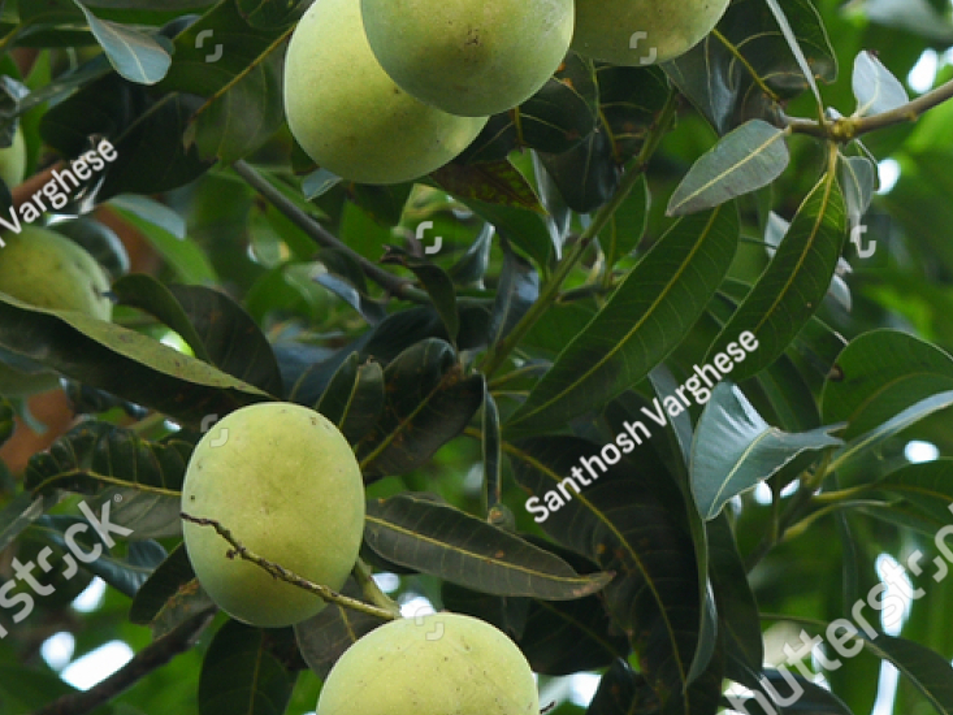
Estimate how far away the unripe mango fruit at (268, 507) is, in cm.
222.5
